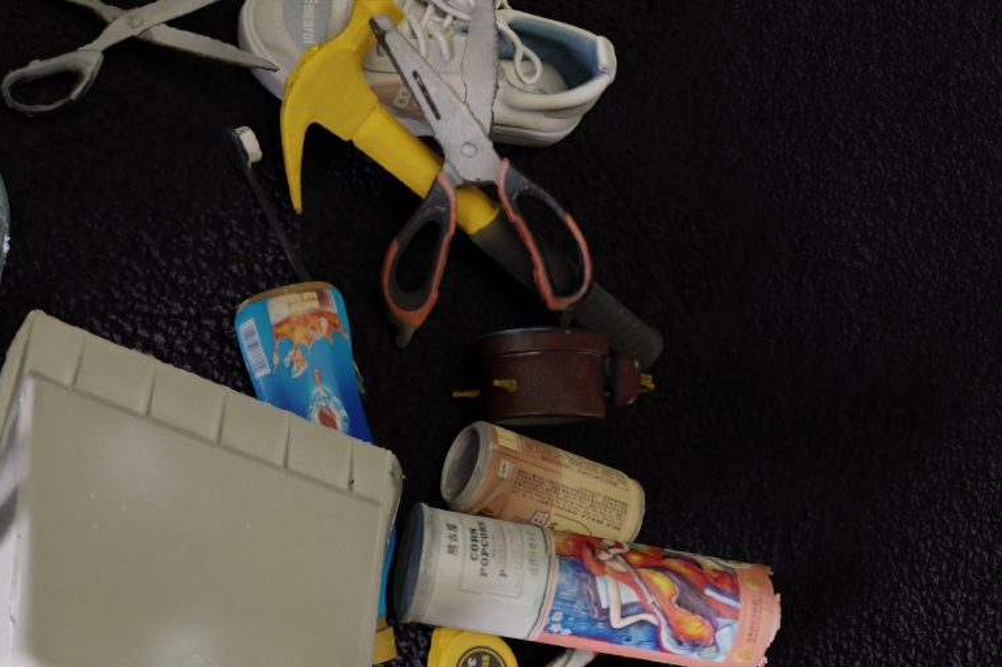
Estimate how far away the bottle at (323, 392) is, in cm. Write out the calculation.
Edge pixels: (282, 285), (376, 663)
True size ≈ 22.4 cm
Apparent size = √((376 − 282)² + (663 − 285)²) = 390 px
Focal length ≈ 1200 px
Distance = focal length × true size / apparent size = 1200 × 22.4 / 390 = 68.9 cm
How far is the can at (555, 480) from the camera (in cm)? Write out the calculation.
Edge pixels: (443, 461), (644, 502)
True size ≈ 12.7 cm
Apparent size = √((644 − 443)² + (502 − 461)²) = 205 px
Distance = focal length × true size / apparent size = 1200 × 12.7 / 205 = 74.3 cm
